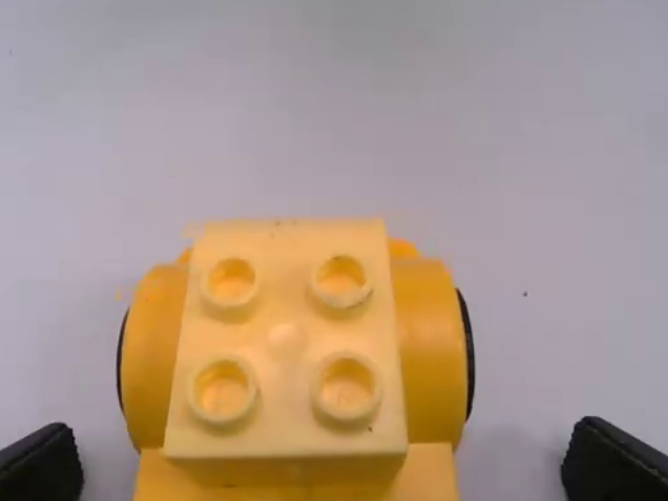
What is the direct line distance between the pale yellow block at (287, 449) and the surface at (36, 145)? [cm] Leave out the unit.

13

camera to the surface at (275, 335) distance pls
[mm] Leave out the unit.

74

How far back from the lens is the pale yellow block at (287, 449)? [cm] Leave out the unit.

7

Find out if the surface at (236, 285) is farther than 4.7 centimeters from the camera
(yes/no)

Yes

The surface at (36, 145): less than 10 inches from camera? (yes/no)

Yes

